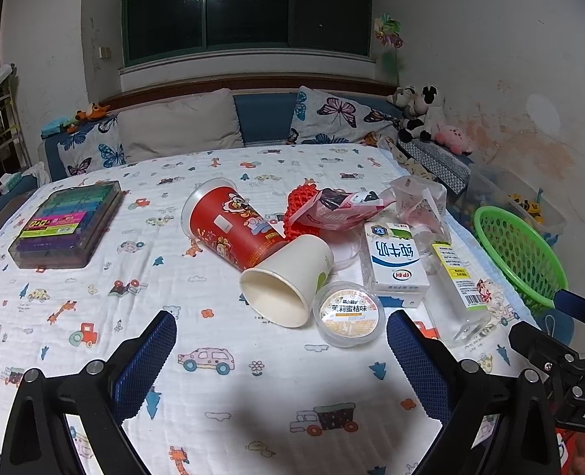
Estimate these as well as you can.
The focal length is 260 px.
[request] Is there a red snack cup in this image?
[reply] yes
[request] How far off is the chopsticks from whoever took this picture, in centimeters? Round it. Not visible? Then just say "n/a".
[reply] n/a
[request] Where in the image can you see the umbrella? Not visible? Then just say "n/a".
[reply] n/a
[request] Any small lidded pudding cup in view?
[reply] yes
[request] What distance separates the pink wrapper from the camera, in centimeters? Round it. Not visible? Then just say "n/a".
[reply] about 27cm
